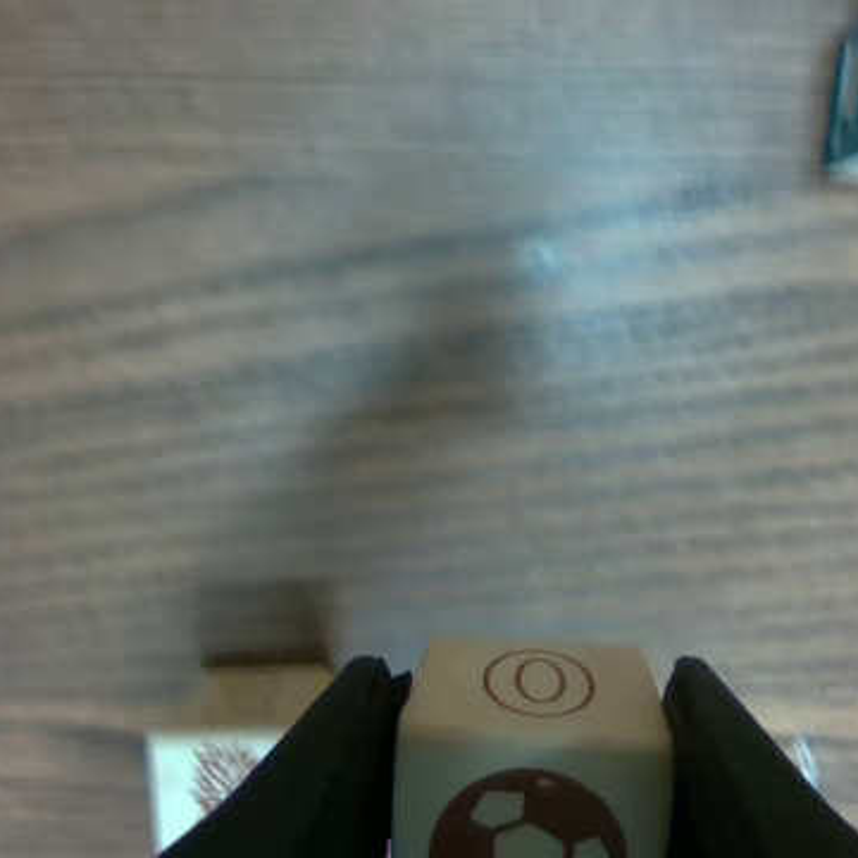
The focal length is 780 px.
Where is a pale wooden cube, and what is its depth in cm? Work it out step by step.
Pixel: (535, 775)
Edges: (399, 748), (670, 748)
Apparent size = 670 − 399 = 271 px
Actual size ≈ 2.7 cm
Distance from the camera = focal length × actual size ÷ apparent size = 780 × 2.7 ÷ 271 = 7.8 cm
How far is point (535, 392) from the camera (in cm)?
17.2
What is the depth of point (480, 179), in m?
0.166
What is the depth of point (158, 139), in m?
0.162
